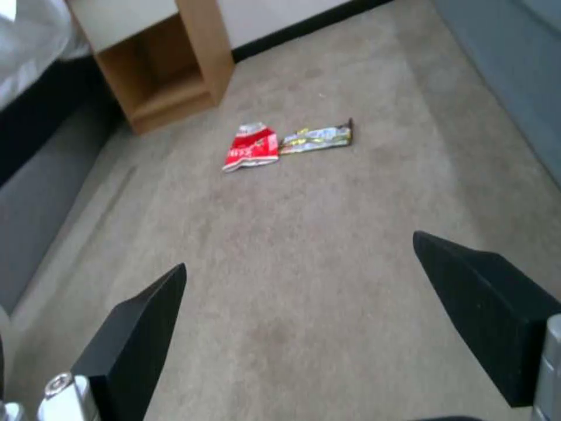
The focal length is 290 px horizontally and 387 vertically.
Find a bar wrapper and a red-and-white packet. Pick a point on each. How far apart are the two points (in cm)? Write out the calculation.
Bar wrapper: pixel (304, 141), depth ≈ 74.2 cm
Red-and-white packet: pixel (254, 148), depth ≈ 77.5 cm
Offset across the image ≈ 13.3 cm
Depth offset = 77.5 - 74.2 = 3.3 cm
Straight-line distance = √(offset across the image² + depth offset²) = √(13.3² + 3.3²) = 13.7 cm
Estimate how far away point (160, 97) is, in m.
1.18
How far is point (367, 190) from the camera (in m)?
0.58
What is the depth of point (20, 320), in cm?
71.5
